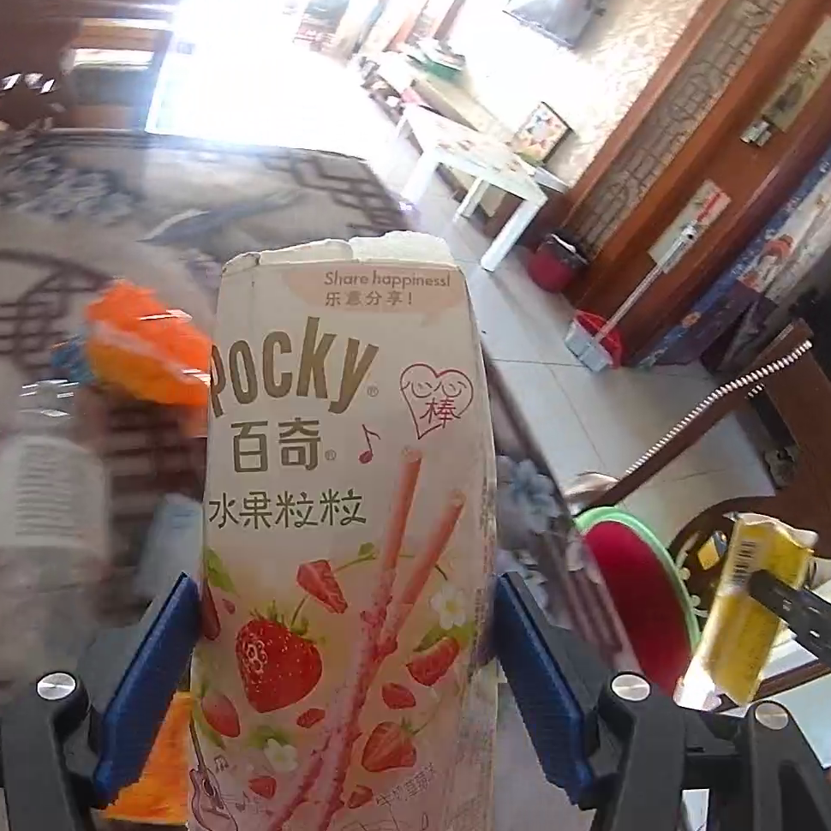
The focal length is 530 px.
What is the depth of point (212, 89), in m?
2.394
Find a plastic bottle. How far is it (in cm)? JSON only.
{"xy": [45, 492], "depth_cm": 19.7}
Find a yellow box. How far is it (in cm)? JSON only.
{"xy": [748, 612], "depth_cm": 24.8}
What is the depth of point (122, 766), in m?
0.063
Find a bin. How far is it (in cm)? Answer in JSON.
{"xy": [636, 603], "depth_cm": 57.5}
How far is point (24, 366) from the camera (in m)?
0.286
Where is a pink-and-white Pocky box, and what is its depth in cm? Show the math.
Pixel: (345, 543)
Opposite edges: (202, 578), (493, 585)
Size in pixels = sqrt((493 - 202)**2 + (585 - 578)**2) = 291 px
Real size ~ 5.9 cm
Depth = focal length * real size / size in pixels = 530 * 5.9 / 291 = 10.7 cm
